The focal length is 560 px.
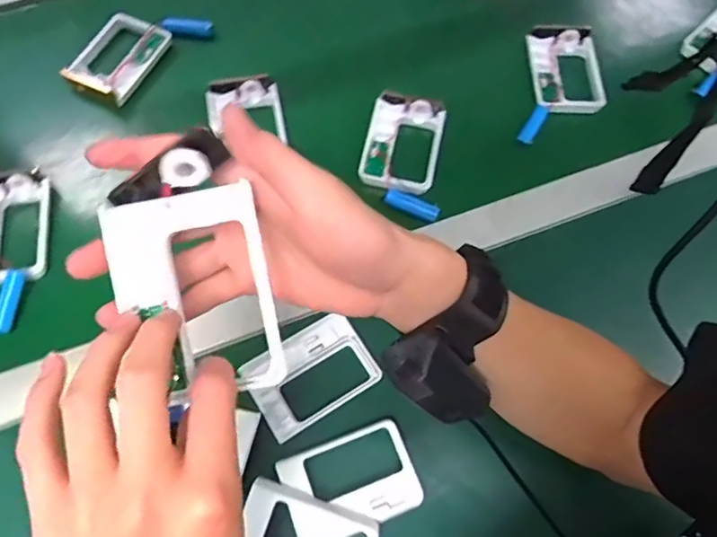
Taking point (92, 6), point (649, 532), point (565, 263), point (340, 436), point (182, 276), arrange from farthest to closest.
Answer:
1. point (92, 6)
2. point (565, 263)
3. point (340, 436)
4. point (649, 532)
5. point (182, 276)

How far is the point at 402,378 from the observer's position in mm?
275

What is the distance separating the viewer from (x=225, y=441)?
210mm

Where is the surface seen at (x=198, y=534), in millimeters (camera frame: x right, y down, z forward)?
(-57, 94, 197)

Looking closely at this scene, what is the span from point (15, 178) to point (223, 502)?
43.1cm

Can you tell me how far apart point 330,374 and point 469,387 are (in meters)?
0.17

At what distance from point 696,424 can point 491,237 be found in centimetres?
22.9

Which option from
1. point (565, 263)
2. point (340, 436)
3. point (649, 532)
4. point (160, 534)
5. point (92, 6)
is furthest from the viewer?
point (92, 6)

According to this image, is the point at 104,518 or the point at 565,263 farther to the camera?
the point at 565,263

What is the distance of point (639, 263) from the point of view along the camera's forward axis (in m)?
0.49

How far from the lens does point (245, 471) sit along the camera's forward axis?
0.41m

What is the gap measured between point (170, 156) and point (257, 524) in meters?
0.27

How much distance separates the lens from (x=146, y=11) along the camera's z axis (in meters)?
0.79

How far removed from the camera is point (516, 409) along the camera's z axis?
360 millimetres

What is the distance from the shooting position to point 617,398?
344 millimetres

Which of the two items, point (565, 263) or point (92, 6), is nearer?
point (565, 263)

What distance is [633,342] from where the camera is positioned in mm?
493

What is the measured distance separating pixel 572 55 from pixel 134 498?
60.0cm

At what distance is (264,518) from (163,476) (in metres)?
0.21

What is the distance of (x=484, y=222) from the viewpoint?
20.16 inches

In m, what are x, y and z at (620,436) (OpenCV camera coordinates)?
(0.161, 0.104, 0.343)

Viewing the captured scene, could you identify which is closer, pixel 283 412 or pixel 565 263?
pixel 283 412

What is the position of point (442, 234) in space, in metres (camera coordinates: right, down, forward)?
(0.077, -0.031, 0.513)
